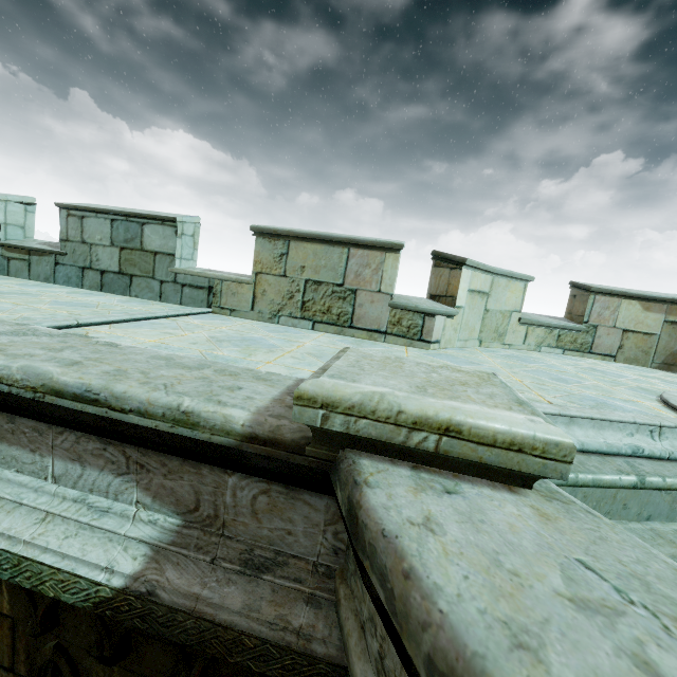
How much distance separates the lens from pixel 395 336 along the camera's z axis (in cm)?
505

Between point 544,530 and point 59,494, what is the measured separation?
232 centimetres

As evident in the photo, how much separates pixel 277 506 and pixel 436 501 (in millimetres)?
878

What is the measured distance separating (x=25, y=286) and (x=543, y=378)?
758cm

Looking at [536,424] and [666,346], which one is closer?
[536,424]

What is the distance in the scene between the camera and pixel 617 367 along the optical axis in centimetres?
615

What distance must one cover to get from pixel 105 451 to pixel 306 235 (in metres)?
3.96

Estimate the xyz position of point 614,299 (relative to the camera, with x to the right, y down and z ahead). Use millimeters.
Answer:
(5508, -772, 6766)

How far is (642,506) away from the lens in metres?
2.19

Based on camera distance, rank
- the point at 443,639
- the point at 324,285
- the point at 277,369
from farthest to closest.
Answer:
the point at 324,285
the point at 277,369
the point at 443,639

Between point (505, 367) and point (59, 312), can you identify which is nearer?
point (59, 312)

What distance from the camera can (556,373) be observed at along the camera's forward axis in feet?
14.9

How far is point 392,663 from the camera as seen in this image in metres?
1.07

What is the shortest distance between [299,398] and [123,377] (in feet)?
3.32

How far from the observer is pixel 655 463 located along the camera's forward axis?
7.81 ft

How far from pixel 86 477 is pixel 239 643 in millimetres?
1162

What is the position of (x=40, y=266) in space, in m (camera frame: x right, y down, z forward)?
(-5.35, -1.30, 6.08)

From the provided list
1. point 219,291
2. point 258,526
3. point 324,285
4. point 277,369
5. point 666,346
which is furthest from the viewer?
point 666,346

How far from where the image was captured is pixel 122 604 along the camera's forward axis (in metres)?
1.62

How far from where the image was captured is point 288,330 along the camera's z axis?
4.93 metres

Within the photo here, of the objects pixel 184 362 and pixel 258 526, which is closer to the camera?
pixel 258 526

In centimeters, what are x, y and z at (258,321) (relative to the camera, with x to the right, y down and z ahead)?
(-128, -28, 543)

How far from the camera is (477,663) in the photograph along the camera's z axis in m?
0.61
